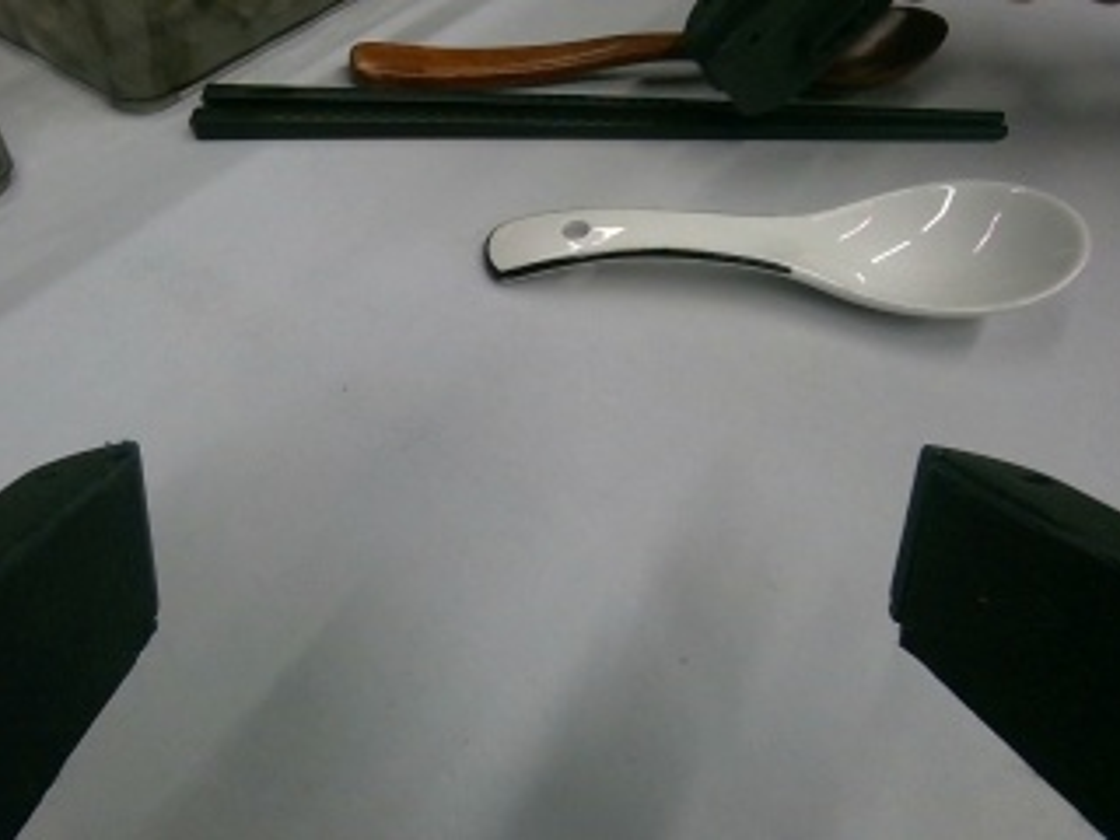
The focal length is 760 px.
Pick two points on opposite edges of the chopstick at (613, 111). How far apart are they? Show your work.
True span ≈ 23.1 cm
Edges: (197, 111), (981, 111)
Span in pixels = 981 − 197 = 784 px
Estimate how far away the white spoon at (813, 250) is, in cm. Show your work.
True span ≈ 13.4 cm
Edges: (488, 250), (1086, 250)
Span in pixels = 1086 − 488 = 598 px
Distance = focal length × true span ÷ span in pixels = 760 × 13.4 ÷ 598 = 17.0 cm
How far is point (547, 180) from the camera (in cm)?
20.0
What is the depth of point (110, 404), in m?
0.147
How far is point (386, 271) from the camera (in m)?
0.174
